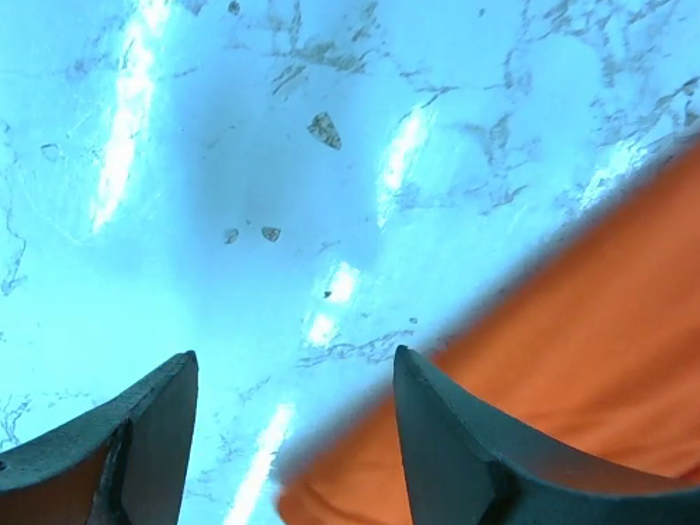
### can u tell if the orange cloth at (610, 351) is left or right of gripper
right

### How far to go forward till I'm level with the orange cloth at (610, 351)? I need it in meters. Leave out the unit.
0.024

